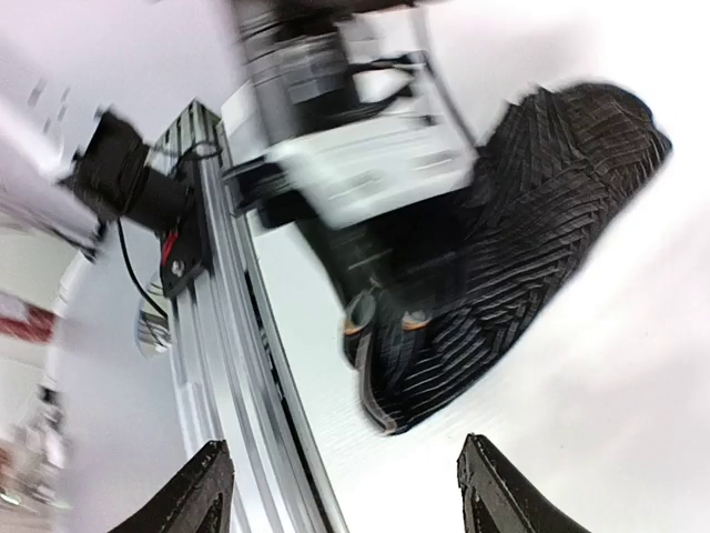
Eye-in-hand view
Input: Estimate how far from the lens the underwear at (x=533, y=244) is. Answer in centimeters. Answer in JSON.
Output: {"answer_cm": 18.3}
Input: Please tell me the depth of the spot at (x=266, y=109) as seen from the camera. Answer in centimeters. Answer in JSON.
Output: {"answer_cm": 15.1}
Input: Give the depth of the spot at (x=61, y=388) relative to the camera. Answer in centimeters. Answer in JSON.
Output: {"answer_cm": 50.2}
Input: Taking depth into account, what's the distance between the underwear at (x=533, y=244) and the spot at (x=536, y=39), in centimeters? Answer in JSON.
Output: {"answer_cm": 17.3}
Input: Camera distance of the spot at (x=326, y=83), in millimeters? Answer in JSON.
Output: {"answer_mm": 142}
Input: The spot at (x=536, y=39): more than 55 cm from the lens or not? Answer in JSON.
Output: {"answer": false}
